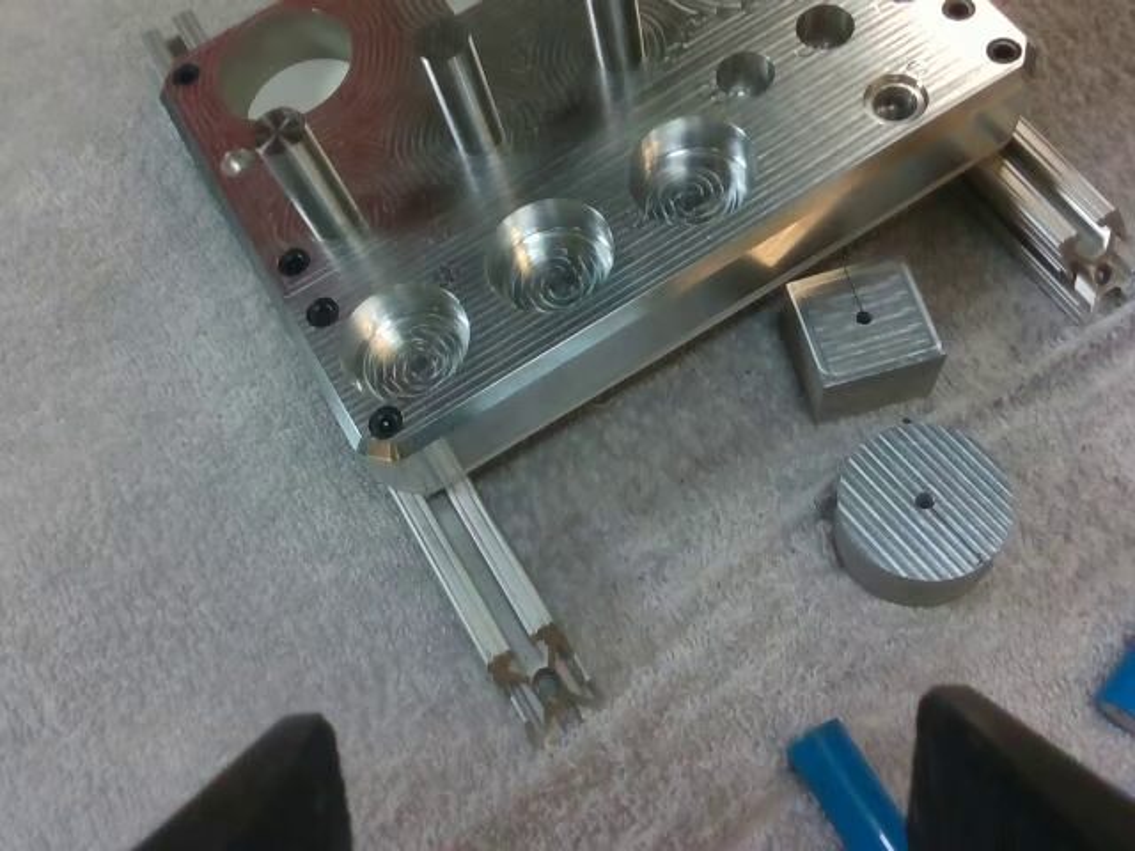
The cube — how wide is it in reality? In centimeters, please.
4.5
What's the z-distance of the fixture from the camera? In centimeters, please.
34.1
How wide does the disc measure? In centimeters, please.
5.4
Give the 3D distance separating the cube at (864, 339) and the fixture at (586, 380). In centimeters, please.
8.8
